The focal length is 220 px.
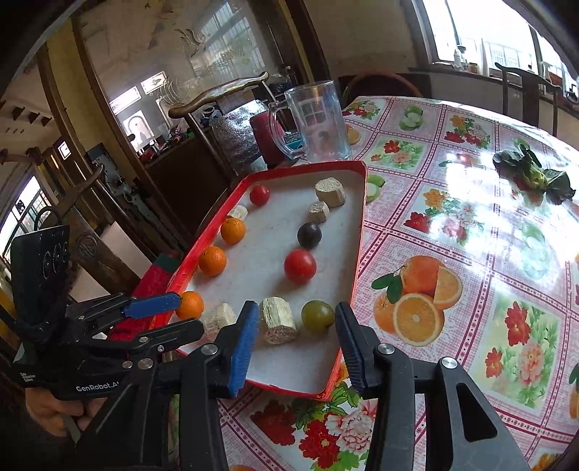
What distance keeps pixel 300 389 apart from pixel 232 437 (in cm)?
7.5

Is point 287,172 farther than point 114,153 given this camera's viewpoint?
No

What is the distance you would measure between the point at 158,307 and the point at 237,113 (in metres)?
0.691

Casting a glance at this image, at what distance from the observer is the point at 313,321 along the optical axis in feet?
0.547

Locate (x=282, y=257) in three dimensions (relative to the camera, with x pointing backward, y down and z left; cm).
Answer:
(-25.1, 0.9, 1.3)

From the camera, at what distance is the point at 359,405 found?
12.7cm

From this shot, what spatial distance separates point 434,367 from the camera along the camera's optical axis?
2.67 inches

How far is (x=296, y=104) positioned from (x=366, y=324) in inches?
12.00

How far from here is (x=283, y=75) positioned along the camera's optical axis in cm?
116.7

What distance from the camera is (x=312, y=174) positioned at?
335mm

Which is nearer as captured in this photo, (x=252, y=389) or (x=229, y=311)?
(x=252, y=389)

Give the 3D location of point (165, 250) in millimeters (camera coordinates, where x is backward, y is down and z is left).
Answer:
(-1151, 4, 752)

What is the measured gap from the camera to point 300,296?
20.9 cm

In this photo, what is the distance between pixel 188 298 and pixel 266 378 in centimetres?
11.7

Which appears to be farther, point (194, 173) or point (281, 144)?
point (194, 173)

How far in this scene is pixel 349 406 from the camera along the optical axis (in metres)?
0.129

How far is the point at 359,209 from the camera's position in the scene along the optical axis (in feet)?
0.859

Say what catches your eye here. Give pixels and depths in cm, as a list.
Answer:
- green fruit [317,316]: 16.6 cm
